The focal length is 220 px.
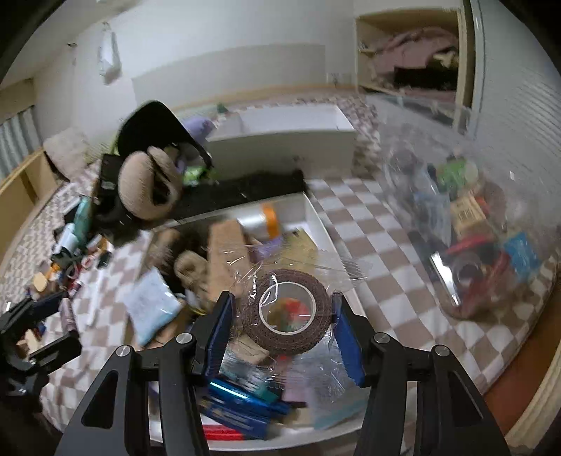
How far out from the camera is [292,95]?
1.067 meters

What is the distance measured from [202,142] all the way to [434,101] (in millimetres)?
547

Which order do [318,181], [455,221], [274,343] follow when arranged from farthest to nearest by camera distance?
[318,181] → [455,221] → [274,343]

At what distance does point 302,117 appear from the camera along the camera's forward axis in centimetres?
56.7

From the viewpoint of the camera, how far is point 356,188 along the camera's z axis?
1.374 feet

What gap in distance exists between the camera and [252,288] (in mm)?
111

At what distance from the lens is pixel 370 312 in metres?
0.231

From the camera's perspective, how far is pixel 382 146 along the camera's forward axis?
13.88 inches

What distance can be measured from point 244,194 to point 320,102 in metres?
0.890

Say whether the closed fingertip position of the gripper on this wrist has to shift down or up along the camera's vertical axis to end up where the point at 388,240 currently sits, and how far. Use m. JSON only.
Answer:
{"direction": "up", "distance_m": 0.038}

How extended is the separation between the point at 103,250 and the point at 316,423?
1.651 ft

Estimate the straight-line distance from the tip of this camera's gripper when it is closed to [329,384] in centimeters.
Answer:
9.8

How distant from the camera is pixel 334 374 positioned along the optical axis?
0.160 m

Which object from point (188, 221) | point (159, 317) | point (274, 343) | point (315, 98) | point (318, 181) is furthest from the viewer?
point (315, 98)

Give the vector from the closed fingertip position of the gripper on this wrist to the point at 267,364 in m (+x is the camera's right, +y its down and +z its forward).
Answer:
(-0.016, 0.080, 0.053)

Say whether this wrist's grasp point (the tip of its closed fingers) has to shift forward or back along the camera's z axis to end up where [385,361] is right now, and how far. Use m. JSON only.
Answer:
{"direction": "back", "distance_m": 0.068}

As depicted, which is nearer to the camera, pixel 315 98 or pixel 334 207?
pixel 334 207

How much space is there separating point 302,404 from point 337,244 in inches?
8.88

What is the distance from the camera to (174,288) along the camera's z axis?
0.248 meters

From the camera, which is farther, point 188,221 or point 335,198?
point 335,198

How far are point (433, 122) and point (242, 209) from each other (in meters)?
0.286

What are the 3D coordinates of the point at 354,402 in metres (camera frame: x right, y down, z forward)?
(0.065, 0.145, 0.149)

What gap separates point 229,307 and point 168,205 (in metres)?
0.382

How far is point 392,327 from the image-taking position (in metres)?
0.210

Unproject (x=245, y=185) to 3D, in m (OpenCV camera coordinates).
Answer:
(-0.074, -0.111, 0.415)

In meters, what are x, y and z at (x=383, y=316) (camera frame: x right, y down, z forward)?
(0.118, 0.087, 0.224)

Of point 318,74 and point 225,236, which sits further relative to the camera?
point 318,74
